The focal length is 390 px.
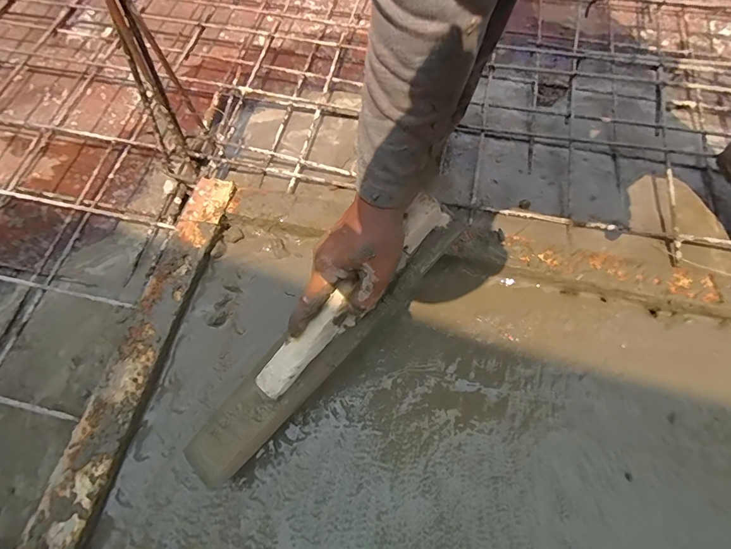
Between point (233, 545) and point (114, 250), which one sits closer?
point (233, 545)

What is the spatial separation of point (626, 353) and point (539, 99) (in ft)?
1.697

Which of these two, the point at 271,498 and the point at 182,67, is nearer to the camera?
the point at 271,498

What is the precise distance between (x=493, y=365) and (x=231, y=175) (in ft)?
1.834

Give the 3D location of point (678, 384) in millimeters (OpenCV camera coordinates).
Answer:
(385, 136, 482)

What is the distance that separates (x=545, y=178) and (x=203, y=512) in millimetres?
694

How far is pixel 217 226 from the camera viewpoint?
572 mm

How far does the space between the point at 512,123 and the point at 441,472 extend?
0.626 metres

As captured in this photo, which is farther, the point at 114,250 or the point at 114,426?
the point at 114,250

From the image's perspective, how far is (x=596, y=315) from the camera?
0.515 m

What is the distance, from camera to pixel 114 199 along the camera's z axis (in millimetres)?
721

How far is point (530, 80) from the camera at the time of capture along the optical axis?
77.5cm

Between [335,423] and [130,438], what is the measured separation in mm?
239

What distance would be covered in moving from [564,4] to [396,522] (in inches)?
42.70

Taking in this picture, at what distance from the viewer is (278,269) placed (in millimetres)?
558

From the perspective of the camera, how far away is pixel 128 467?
452 millimetres

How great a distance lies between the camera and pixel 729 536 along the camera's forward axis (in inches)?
17.03

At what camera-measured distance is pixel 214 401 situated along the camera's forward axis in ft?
1.581

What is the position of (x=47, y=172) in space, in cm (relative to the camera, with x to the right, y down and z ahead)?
(-62.1, -19.8, 76.4)

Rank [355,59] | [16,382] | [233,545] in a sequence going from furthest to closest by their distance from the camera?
1. [355,59]
2. [16,382]
3. [233,545]

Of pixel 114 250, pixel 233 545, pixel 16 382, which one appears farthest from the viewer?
pixel 114 250

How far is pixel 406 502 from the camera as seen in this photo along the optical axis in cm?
42.7

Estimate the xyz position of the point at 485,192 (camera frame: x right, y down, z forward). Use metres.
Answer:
(0.202, -0.138, 0.661)
